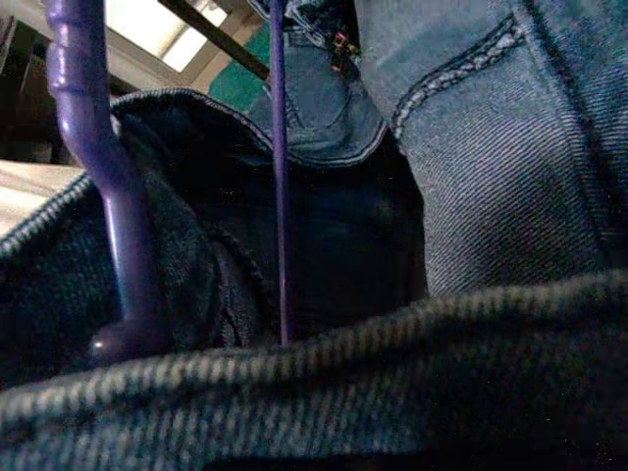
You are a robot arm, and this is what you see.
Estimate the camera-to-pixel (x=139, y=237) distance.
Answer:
6.8 centimeters
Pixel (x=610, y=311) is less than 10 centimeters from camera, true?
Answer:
yes
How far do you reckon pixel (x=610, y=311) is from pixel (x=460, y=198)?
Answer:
4.0 centimeters
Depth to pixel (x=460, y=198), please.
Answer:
8.8 centimeters
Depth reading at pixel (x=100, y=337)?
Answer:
6.3 centimeters
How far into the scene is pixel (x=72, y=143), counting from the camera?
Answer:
6.5 centimeters
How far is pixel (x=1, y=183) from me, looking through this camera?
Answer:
43.6 centimeters
